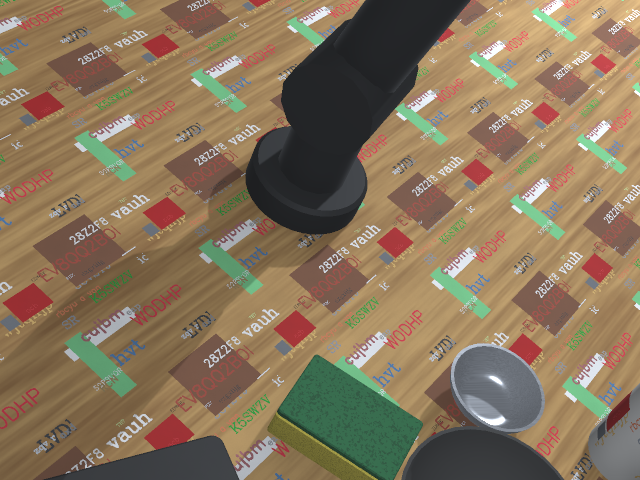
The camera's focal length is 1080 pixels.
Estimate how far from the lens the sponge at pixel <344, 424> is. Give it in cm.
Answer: Roughly 85.8 centimetres.
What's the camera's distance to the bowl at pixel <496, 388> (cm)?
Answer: Roughly 97.2 centimetres.
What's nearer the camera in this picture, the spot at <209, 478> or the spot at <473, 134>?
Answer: The spot at <209, 478>.
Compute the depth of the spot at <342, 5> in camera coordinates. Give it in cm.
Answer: Roughly 126.9 centimetres.
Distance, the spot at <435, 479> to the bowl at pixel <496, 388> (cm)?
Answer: Roughly 12.8 centimetres.
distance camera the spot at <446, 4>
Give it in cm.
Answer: Roughly 83.1 centimetres.
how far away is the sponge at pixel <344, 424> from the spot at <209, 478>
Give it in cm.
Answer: Roughly 11.6 centimetres.
